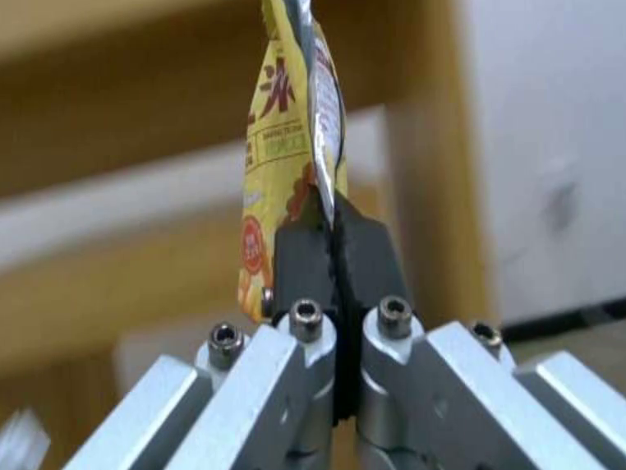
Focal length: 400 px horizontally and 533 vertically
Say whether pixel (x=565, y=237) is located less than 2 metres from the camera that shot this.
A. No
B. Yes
B
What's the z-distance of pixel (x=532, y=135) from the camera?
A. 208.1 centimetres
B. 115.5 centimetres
B
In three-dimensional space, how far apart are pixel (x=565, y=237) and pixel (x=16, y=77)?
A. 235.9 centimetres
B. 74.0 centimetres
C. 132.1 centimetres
C
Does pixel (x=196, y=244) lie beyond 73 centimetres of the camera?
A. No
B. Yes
A
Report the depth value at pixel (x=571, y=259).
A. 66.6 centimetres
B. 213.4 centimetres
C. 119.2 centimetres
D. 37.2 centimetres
C
